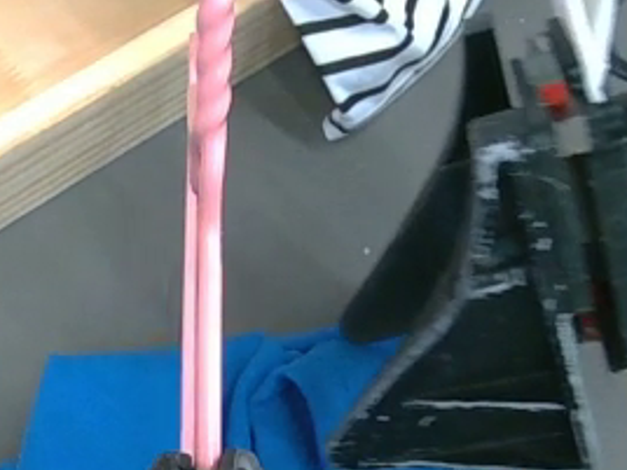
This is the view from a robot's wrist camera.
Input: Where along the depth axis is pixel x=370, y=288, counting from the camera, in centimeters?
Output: 34.8 cm
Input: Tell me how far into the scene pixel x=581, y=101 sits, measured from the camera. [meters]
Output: 0.244 m
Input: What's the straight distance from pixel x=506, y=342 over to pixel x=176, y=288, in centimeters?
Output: 18.5 cm
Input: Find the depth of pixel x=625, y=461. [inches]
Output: 15.6 in
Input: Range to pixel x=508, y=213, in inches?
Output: 9.1 in
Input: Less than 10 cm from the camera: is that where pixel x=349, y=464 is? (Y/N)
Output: N
